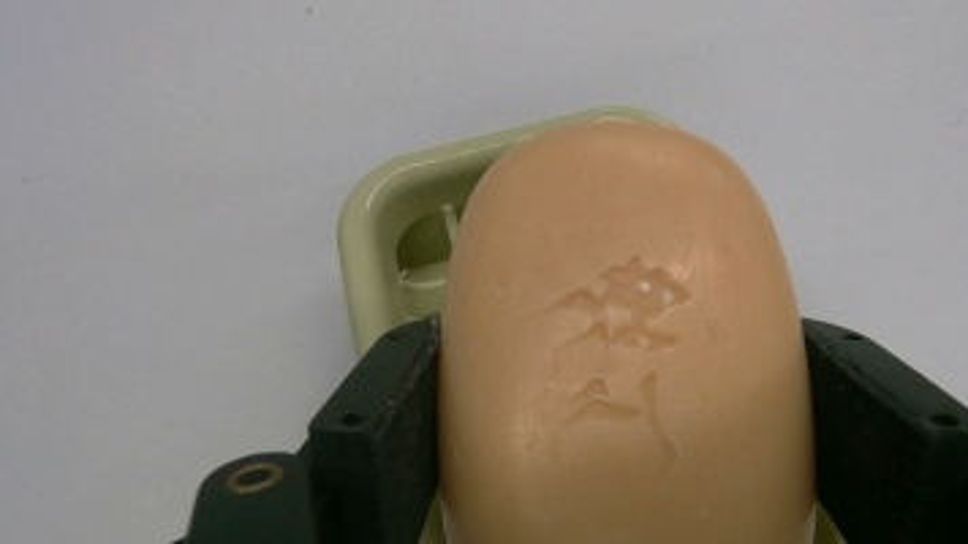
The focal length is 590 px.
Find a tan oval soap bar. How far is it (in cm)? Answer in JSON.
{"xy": [624, 395], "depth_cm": 7.4}
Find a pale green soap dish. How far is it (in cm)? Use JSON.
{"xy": [403, 202], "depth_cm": 13.6}
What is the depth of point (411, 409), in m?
0.077
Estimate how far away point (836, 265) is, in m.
0.162
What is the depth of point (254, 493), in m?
0.063
